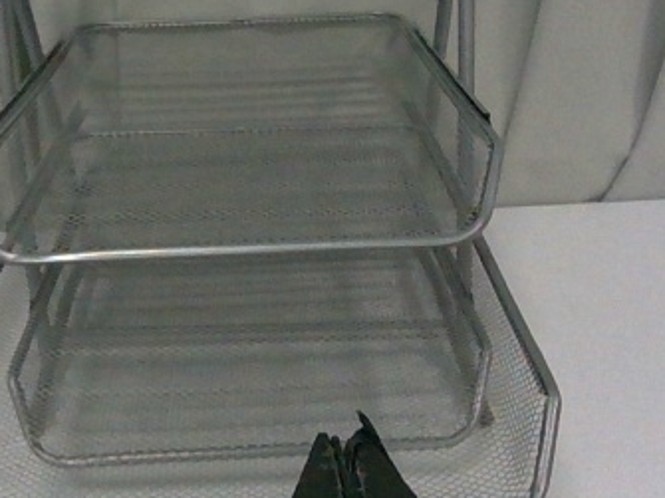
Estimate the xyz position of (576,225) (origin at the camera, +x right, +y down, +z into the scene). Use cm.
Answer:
(22.1, -2.1, 75.2)

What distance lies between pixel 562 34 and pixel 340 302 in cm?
28.3

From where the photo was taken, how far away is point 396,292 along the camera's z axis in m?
0.63

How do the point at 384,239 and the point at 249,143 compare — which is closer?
the point at 384,239

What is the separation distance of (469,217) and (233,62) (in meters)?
0.33

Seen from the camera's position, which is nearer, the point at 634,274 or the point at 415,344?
the point at 415,344

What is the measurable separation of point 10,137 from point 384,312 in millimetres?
305

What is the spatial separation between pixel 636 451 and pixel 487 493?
225 millimetres

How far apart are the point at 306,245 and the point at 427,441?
0.12 meters

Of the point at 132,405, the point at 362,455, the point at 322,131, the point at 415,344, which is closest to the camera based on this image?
the point at 362,455

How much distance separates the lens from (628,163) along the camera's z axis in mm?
742

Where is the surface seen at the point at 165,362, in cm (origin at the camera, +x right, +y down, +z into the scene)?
(-11.7, 8.0, 54.6)

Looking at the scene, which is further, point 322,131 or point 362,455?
point 322,131

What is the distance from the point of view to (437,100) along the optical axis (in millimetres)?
573

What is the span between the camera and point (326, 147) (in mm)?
631

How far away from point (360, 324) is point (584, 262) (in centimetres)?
21.9

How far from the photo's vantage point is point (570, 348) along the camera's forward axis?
589mm

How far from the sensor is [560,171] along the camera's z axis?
741 millimetres

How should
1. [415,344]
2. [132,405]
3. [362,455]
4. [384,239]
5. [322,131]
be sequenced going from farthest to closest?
[322,131] > [415,344] > [132,405] > [384,239] > [362,455]

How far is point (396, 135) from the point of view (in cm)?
64.9

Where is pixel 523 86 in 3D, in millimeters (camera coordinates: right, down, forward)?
(157, -135, 684)

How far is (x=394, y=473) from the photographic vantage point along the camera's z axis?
0.09 meters

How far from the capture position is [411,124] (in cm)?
65.9
